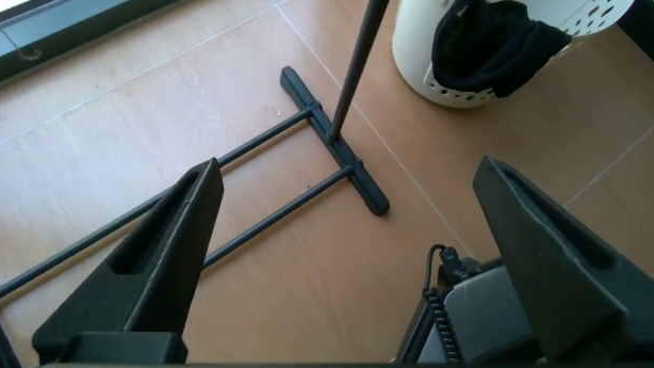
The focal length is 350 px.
[request] Please tell me the depth of point (439, 344) as seen from the camera. Give it in millimetres.
[reply] 494 mm.
[request] Please tell me the depth of point (163, 127) as seen from the camera. Give it in millimetres.
[reply] 806 mm.
[request] Please tell me the depth of point (650, 84) as seen from the camera. Give it in millimetres.
[reply] 963 mm.
[request] Please tell me the depth of point (30, 318) as seen from the camera. Give it in millimetres.
[reply] 662 mm.
[request] Please tell me the depth of point (91, 117) as seen from the camera. Give it in millimetres.
[reply] 795 mm.
[request] Please tell me the depth of point (143, 175) as seen from the camera. Give it in millimetres.
[reply] 767 mm.
[request] Are the camera and point (273, 204) separated by more than 1300 mm? (Y/N)
[reply] N.
[request] What is the Euclidean distance between point (163, 127) and point (273, 204), in millimetres?
[reply] 319 mm.
